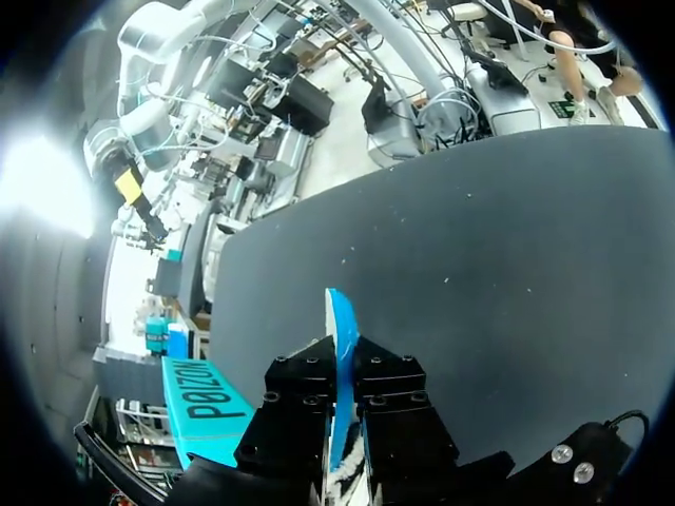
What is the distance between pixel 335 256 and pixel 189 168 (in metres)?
4.11

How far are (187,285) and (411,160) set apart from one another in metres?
1.44

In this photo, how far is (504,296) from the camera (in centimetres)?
13.2

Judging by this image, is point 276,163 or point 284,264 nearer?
point 284,264

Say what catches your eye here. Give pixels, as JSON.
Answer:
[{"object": "blue strip", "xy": [340, 322]}]

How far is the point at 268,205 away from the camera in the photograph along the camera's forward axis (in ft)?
6.75

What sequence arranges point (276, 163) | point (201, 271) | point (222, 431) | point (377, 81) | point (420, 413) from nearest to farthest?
1. point (420, 413)
2. point (222, 431)
3. point (377, 81)
4. point (201, 271)
5. point (276, 163)

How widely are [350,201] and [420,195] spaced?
93 millimetres

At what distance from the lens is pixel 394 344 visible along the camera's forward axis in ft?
0.60

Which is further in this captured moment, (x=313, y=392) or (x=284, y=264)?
(x=284, y=264)

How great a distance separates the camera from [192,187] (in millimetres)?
3173

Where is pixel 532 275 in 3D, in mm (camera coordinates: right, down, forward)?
(133, 10, 120)

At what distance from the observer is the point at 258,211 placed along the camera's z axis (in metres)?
2.21

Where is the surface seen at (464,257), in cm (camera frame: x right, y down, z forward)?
(9.3, -0.3, 16.1)

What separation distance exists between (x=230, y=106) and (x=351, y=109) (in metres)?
1.29

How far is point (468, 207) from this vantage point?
0.544 feet

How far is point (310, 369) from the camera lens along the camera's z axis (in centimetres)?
8.5

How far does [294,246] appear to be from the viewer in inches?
12.81
